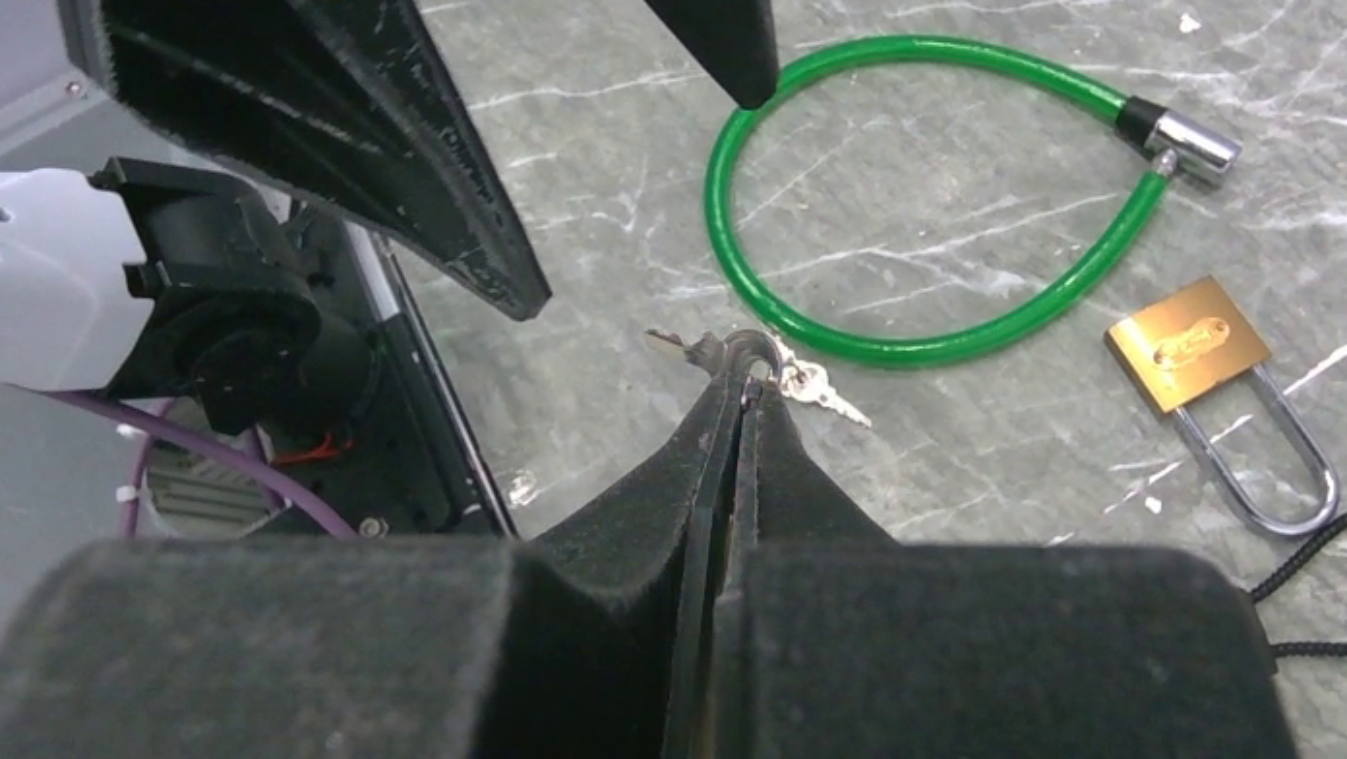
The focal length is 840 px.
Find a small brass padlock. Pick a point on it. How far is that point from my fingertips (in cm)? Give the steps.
Where the fingertips would meet: pixel (743, 400), depth ~ 14.9 cm
Small brass padlock: pixel (1185, 345), depth ~ 37.6 cm
Ahead = object depth - fingertip depth = 37.6 - 14.9 = 22.7 cm
Right of the fingertips ~ 19.0 cm
Down from the fingertips ~ 0.4 cm
Total distance = sqrt(ahead**2 + right**2 + down**2) = sqrt(22.7**2 + 19.0**2 + 0.4**2) = 29.6 cm
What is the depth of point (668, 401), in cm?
41.1
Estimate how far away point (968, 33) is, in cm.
46.6
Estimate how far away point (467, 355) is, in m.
0.432
